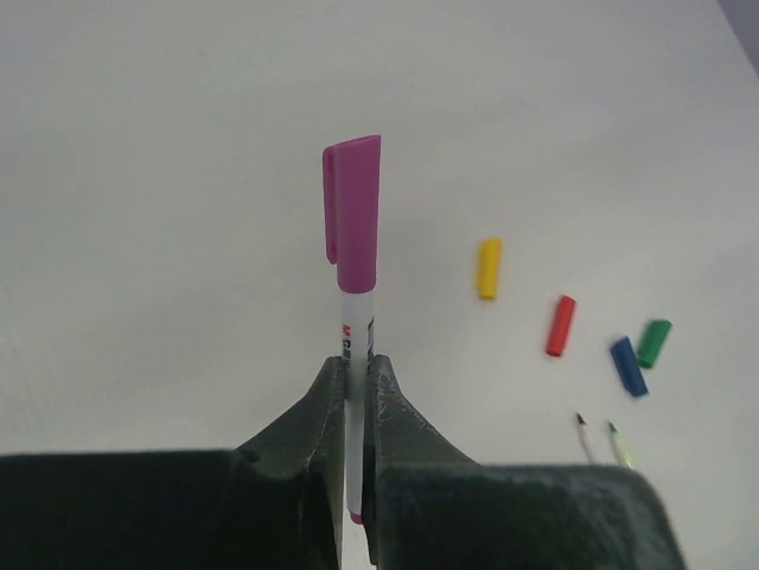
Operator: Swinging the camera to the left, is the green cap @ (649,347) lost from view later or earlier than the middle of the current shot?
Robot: Earlier.
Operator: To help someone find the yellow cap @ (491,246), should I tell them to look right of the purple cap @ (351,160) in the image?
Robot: Yes.
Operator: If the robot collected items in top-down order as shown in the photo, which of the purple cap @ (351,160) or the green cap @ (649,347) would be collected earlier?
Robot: The purple cap.
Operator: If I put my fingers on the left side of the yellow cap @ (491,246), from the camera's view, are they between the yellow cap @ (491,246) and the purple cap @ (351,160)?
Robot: Yes.
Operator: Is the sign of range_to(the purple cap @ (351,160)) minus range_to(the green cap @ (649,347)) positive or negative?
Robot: Negative.
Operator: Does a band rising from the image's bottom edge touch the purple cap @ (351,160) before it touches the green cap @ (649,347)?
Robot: No.
